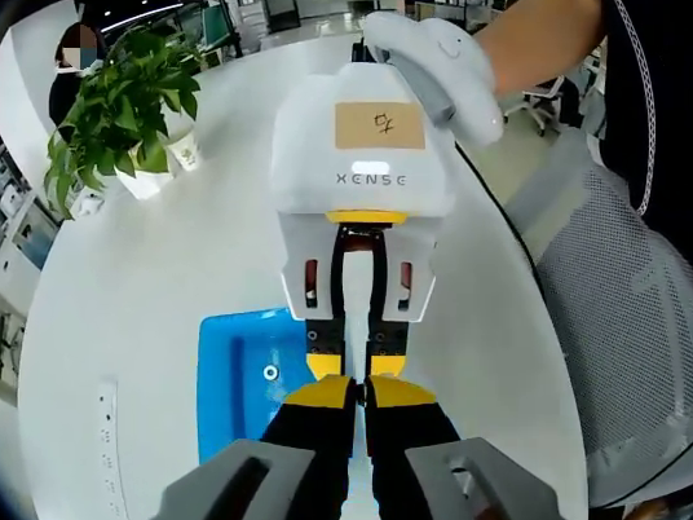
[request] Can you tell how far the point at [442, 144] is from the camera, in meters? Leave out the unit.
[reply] 0.076
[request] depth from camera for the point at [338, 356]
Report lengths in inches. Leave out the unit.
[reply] 6.0
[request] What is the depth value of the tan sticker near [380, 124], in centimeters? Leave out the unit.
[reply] 6.9
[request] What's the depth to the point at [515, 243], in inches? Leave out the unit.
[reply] 11.9
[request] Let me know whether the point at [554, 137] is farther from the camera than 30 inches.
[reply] Yes.
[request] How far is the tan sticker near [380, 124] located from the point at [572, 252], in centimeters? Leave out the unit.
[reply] 32.9
